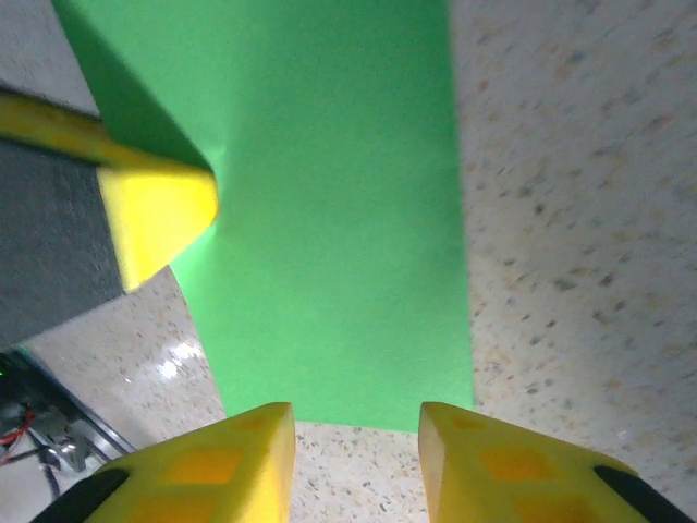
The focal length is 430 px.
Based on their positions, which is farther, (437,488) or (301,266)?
(301,266)

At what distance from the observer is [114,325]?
0.261 meters

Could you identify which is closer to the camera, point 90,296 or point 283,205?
point 90,296

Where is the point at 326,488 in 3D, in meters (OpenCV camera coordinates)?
(-0.011, 0.103, 0.196)

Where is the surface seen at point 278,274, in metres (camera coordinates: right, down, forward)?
(-0.025, 0.003, 0.149)

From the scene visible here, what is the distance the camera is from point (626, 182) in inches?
3.83

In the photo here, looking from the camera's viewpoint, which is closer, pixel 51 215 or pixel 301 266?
pixel 51 215

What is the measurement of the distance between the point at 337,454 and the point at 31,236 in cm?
14.1

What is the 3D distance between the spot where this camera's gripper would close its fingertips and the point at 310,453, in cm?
11.5

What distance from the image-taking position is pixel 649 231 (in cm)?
9.8

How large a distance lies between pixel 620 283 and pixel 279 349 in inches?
4.58

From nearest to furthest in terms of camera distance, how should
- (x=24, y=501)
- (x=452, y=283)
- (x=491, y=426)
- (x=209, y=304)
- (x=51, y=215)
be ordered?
(x=491, y=426) < (x=51, y=215) < (x=452, y=283) < (x=209, y=304) < (x=24, y=501)

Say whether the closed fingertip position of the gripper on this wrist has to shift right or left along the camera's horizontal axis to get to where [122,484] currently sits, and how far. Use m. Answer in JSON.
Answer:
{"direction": "left", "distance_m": 0.034}

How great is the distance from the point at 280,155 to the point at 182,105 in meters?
0.033

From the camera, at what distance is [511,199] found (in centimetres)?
11.2

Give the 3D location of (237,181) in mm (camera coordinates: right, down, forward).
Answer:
(-36, -27, 137)

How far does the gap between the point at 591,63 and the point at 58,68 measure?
0.234 metres

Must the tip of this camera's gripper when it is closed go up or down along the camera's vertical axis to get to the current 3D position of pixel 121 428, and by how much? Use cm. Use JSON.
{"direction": "down", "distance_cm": 8.4}

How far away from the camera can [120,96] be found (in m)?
0.128

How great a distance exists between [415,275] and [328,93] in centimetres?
6.0

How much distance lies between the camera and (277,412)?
0.084 metres

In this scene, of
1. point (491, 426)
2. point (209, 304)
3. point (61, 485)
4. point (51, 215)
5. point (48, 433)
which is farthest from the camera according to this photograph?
point (61, 485)

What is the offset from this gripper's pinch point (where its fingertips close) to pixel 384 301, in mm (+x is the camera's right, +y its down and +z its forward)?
(10, -23, 48)

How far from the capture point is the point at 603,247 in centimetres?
10.4

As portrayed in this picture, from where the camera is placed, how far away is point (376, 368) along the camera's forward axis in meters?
0.154

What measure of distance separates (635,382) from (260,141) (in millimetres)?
124

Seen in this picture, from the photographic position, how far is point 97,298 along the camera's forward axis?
0.371ft
